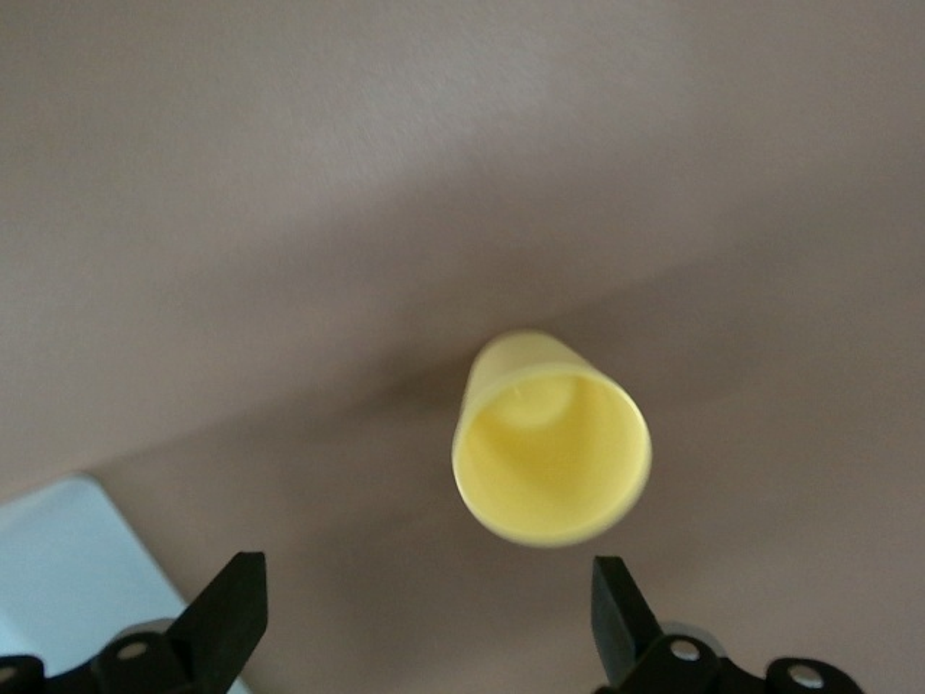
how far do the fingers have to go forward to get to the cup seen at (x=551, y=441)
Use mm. 128
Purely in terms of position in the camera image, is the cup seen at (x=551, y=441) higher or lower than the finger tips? higher
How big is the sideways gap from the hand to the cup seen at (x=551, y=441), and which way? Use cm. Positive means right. 5.4
